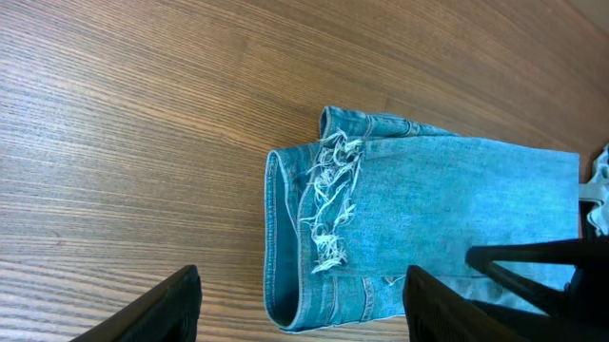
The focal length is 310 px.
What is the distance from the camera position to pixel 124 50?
0.242 m

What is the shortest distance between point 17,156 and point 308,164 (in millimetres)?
208

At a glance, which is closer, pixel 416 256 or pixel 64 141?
pixel 64 141

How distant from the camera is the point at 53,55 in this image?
0.733 ft

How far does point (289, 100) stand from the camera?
299mm

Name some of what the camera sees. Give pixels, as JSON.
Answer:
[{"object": "jeans", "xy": [428, 209]}]

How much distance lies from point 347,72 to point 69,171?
0.263 meters

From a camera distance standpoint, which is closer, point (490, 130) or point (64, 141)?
point (64, 141)

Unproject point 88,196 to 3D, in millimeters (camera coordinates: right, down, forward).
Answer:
(-164, 18, 231)

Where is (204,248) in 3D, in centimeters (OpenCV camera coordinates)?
(-8.7, 6.6, 26.4)

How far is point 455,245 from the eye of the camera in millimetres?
310

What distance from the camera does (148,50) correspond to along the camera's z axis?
249 mm

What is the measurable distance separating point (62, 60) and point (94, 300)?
0.595 ft

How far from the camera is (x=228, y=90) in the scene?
27.5 centimetres

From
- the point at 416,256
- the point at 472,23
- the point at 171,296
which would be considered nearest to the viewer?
the point at 171,296

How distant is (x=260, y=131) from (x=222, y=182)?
58 millimetres

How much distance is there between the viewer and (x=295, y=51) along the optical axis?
0.302 meters

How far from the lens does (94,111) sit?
0.233 meters
